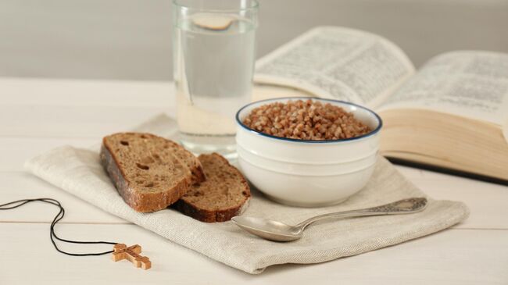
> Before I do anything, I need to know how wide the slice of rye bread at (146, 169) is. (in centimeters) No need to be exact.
9 cm
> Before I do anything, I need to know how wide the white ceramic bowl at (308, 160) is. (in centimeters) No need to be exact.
12 cm
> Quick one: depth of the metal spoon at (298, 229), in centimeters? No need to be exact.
92 cm
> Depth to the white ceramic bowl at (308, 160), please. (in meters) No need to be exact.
0.95 m
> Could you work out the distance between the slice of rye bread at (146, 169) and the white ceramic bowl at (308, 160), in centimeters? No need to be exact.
15 cm
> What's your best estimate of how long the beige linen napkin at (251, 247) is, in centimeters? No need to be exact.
37 cm
